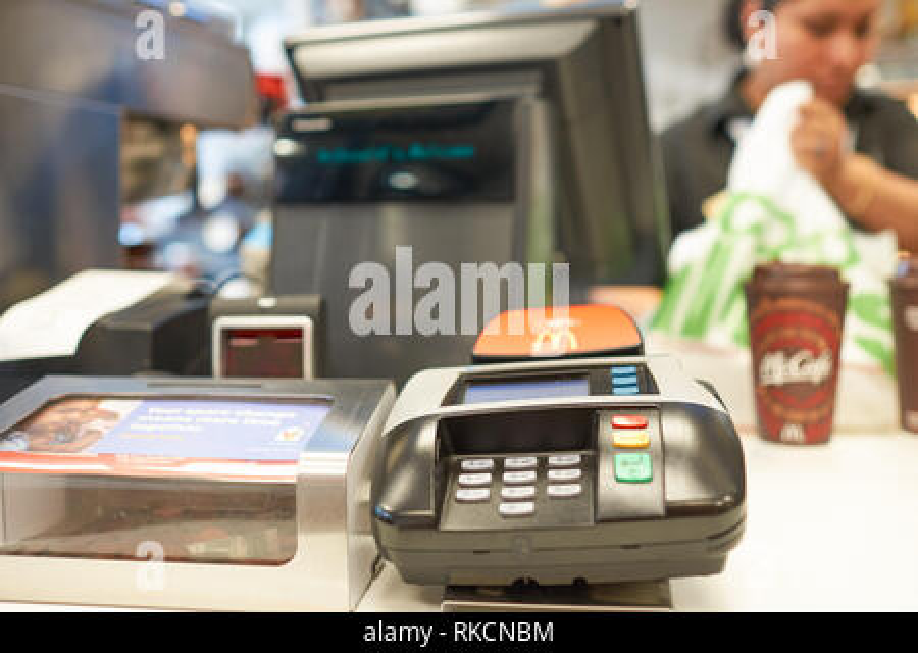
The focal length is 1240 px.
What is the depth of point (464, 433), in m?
0.709
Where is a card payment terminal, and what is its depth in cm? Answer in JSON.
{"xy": [559, 474], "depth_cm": 67.7}
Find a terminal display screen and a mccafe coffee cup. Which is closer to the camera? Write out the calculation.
Terminal display screen: at (398, 156), depth ≈ 109.7 cm
Mccafe coffee cup: at (796, 349), depth ≈ 93.9 cm
Depths: 93.9 < 109.7
Closer: mccafe coffee cup
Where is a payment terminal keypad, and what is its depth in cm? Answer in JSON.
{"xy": [564, 480], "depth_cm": 67.3}
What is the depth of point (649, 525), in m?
0.645
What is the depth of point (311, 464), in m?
0.693
